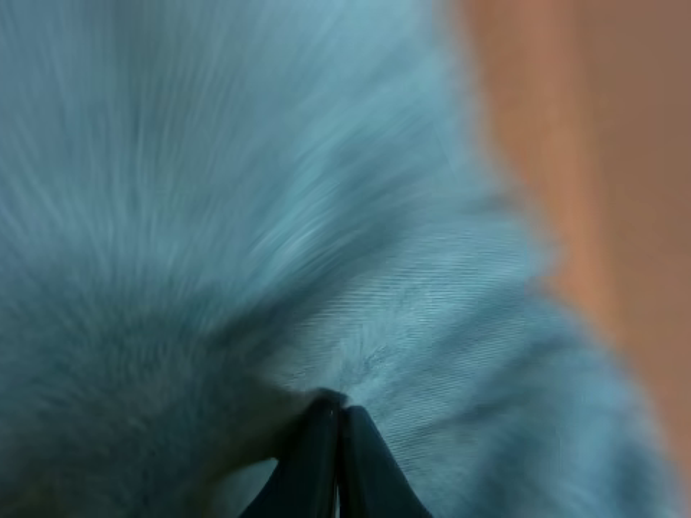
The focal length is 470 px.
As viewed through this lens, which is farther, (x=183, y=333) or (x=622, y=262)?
(x=622, y=262)

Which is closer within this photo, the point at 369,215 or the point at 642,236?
the point at 369,215

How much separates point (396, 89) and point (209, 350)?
94mm

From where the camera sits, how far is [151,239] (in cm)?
10.8

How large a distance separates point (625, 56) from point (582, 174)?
0.204 feet

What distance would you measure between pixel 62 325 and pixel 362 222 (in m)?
0.08

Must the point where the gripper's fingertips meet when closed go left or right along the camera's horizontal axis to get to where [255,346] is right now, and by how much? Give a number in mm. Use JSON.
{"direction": "left", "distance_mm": 21}

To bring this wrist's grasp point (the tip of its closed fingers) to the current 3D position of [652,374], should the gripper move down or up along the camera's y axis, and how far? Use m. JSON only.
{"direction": "down", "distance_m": 0.034}

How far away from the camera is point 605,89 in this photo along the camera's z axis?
0.24 metres

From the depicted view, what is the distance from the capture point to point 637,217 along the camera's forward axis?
24.8cm

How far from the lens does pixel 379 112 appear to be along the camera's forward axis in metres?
0.14

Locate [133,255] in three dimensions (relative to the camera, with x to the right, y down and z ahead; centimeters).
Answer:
(-4.9, -0.1, 10.7)

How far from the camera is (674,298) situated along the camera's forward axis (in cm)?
24.8

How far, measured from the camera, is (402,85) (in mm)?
145

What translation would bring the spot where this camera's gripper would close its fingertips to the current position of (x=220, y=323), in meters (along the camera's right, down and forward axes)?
(-0.029, -0.018, 0.020)

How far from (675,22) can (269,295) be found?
0.22m

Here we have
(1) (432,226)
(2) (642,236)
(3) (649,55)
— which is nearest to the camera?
(1) (432,226)

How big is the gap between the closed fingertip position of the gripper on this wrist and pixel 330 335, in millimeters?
35

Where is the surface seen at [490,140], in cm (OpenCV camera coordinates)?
(6.7, -5.5, 21.8)

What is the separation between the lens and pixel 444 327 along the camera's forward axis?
14.7 centimetres

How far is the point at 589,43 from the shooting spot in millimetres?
235

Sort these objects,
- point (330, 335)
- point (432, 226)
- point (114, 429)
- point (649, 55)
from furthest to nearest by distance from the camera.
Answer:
point (649, 55)
point (432, 226)
point (330, 335)
point (114, 429)

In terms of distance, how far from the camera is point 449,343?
0.487 feet

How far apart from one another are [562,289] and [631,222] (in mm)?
51

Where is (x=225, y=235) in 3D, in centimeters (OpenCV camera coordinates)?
(-3.0, -0.6, 11.6)

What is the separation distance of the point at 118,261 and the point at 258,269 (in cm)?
3.3
